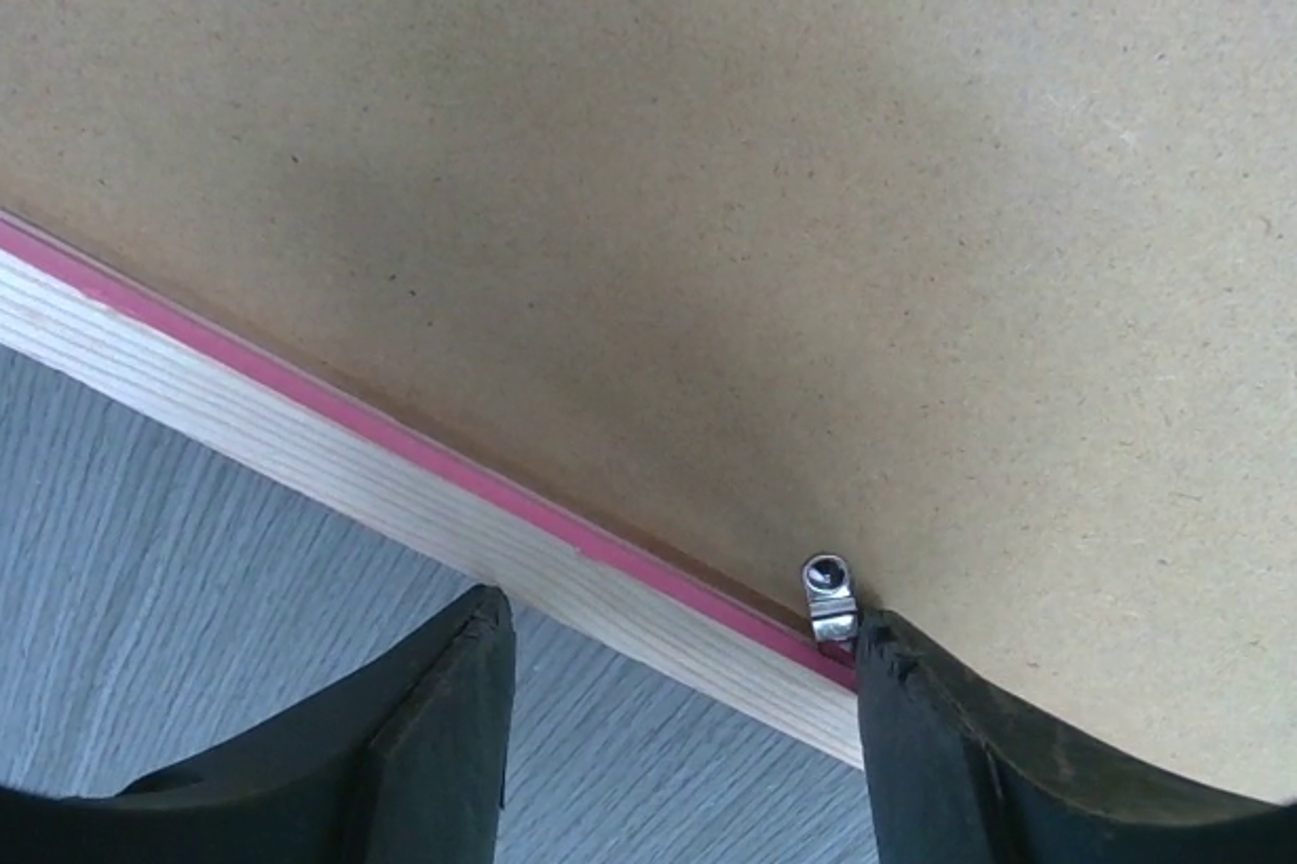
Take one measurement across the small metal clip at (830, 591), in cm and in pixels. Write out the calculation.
True size: about 1.4 cm
Endpoints: (823, 557), (840, 641)
Size in pixels = sqrt((840 - 823)^2 + (641 - 557)^2) = 86 px
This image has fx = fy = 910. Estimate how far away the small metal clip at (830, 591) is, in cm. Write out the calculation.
Distance from the camera = focal length * true size / size in pixels = 910 * 1.4 / 86 = 14.8 cm
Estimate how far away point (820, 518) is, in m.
0.142
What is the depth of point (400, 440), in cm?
13.3
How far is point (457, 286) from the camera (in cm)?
12.5
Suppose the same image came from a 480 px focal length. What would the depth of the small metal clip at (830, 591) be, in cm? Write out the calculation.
Distance from the camera = focal length * true size / size in pixels = 480 * 1.4 / 86 = 7.8 cm
